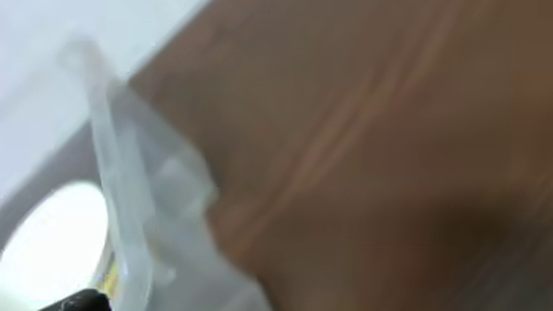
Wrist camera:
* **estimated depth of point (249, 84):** 49.8 centimeters
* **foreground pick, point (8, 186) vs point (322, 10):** point (322, 10)
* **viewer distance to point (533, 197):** 26.9 centimeters
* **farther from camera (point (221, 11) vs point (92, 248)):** point (221, 11)
